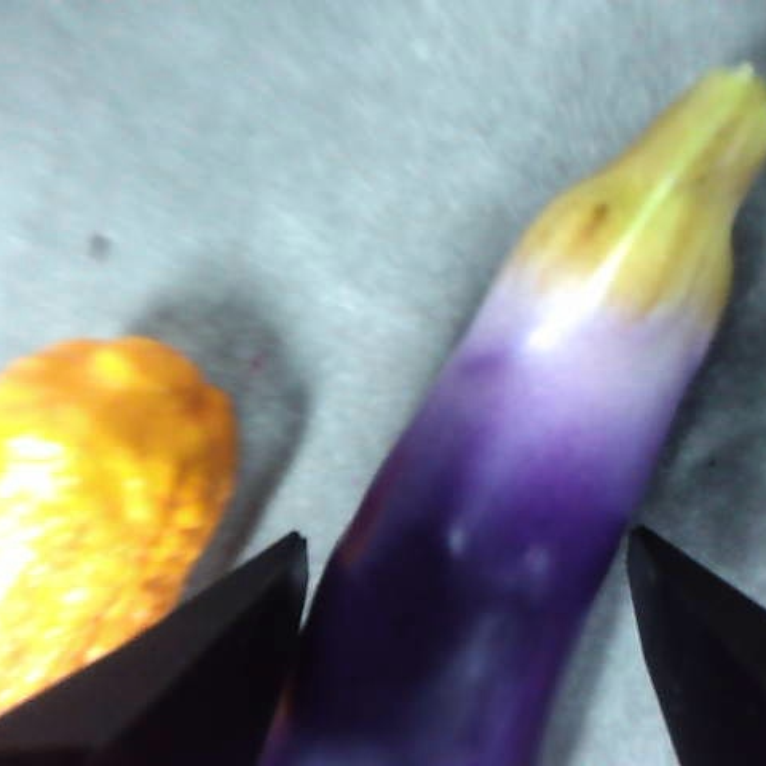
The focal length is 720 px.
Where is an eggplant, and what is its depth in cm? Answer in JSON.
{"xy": [501, 544], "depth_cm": 9.5}
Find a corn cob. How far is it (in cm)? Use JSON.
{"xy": [72, 529], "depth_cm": 12.0}
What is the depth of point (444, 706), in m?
0.092
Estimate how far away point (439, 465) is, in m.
0.099
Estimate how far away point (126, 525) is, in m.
0.123
